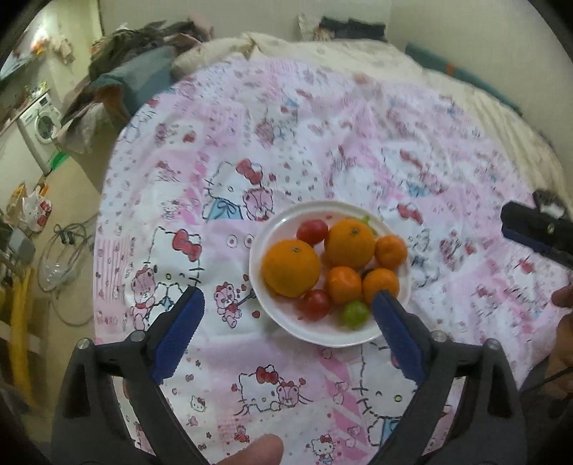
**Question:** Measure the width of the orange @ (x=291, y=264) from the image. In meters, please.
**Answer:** 0.061 meters wide.

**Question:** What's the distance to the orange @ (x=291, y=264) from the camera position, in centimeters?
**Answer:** Roughly 21.6 centimeters from the viewpoint.

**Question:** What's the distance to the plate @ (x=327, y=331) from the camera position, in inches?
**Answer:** Close to 8.3 inches.

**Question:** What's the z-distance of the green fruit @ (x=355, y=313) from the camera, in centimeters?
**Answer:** I'd estimate 20.9 centimeters.

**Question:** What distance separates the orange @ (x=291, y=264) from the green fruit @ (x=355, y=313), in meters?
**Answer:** Just about 0.085 meters.

